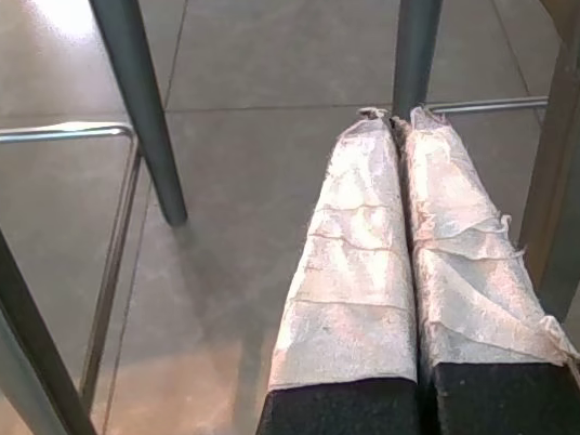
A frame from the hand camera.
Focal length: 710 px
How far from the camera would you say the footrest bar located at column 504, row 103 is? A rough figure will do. ~112 cm.
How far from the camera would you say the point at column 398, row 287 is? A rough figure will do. ~9 cm.
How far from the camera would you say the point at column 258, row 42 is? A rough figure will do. ~128 cm.
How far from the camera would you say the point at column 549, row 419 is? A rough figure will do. ~7 cm.
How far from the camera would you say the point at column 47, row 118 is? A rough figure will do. ~117 cm.
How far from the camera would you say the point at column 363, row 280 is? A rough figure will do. ~9 cm.
